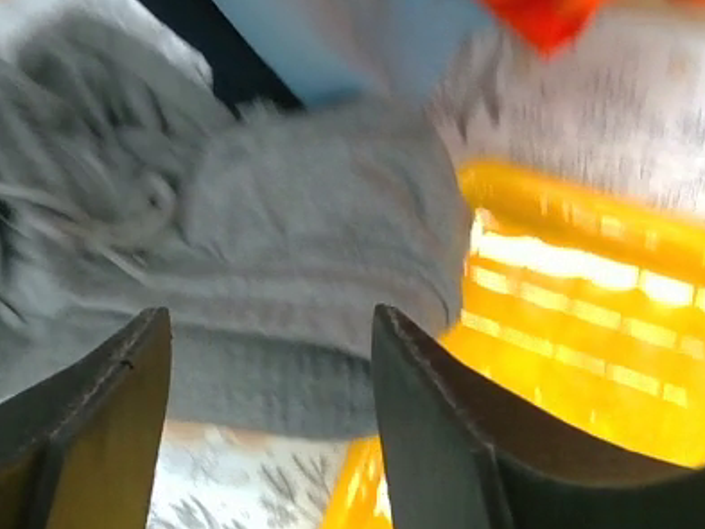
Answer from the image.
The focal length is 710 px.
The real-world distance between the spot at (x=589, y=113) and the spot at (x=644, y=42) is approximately 48 mm.
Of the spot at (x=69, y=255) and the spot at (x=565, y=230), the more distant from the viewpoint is the spot at (x=565, y=230).
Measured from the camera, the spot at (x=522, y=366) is 381 mm away.
